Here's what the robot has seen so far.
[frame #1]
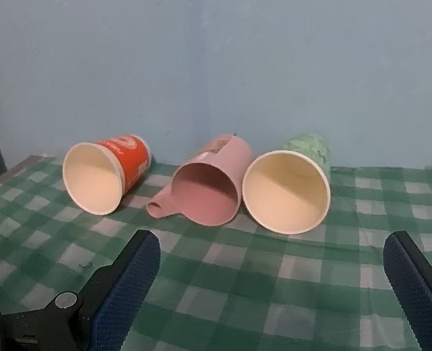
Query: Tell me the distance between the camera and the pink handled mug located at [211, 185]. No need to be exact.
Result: 37 cm.
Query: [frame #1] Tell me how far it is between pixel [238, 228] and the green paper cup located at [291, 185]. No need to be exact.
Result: 9 cm.
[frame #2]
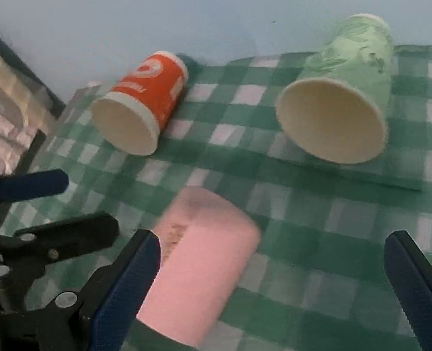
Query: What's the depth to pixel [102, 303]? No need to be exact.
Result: 8 cm.
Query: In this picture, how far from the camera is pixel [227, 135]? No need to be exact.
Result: 33 cm.
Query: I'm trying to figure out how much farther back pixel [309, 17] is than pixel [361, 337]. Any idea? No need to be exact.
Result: 13 cm.
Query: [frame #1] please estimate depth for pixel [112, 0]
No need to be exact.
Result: 40 cm.
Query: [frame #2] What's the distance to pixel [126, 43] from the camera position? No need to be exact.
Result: 44 cm.
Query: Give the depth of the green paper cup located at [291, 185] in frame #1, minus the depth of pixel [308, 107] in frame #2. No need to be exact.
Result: 14 cm.
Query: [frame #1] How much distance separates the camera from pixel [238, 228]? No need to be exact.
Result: 33 cm.
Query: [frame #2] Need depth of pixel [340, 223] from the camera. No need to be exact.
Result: 23 cm.
